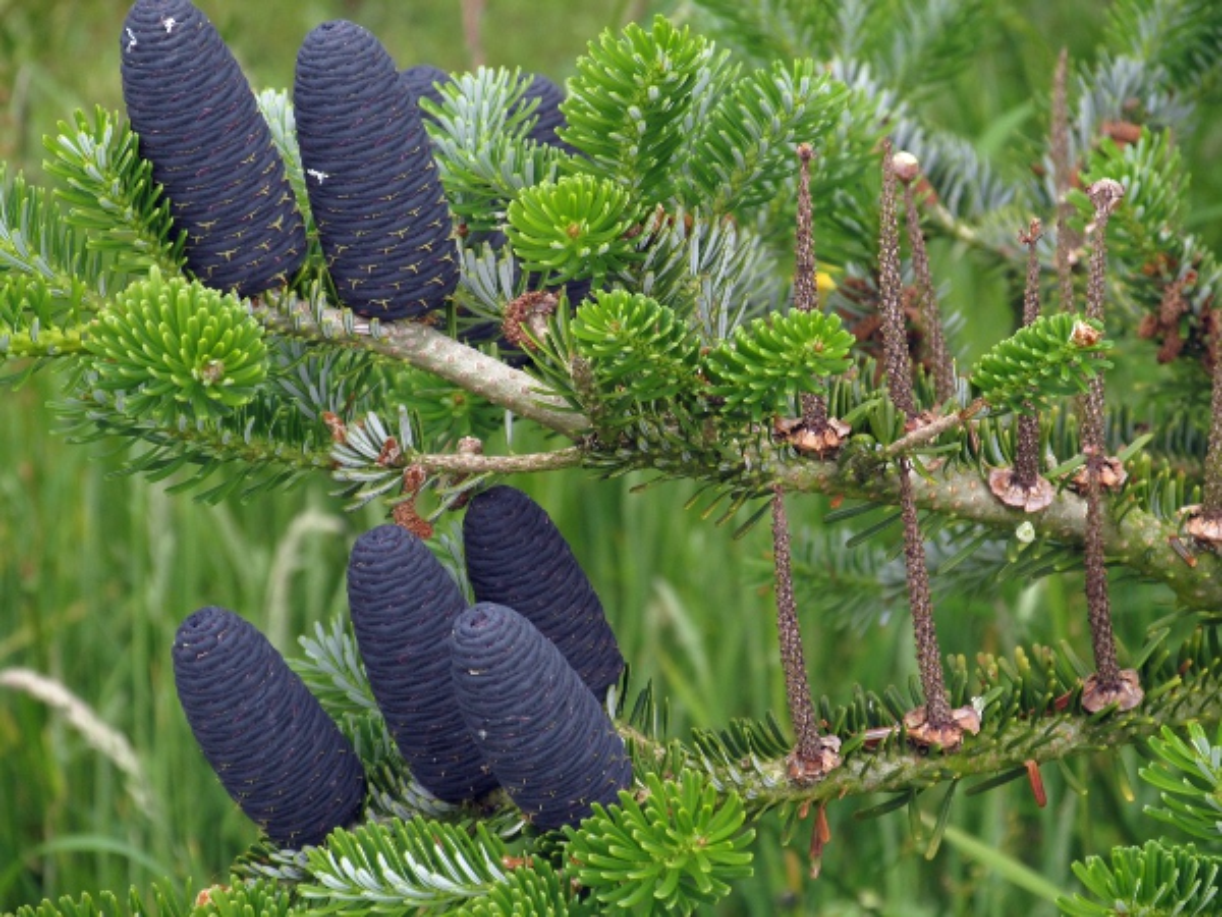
Q: I'd like the distance from the camera to the dark purple seed cone near x=371, y=178. Give it in metres.
A: 0.418 m.
Q: Depth of point x=220, y=361 from the viewer in metres?
A: 0.390 m.
Q: What's the depth to point x=418, y=347 in metres?
A: 0.437 m.
Q: How far into the scene is point x=734, y=510, counting from the camera in metres?
A: 0.445 m.
Q: Tell me how far it is between the dark purple seed cone near x=371, y=178 and point x=418, y=347. Give it in metres.
A: 0.038 m.
Q: Find the depth of point x=473, y=278. Give it in metres.
A: 0.446 m.
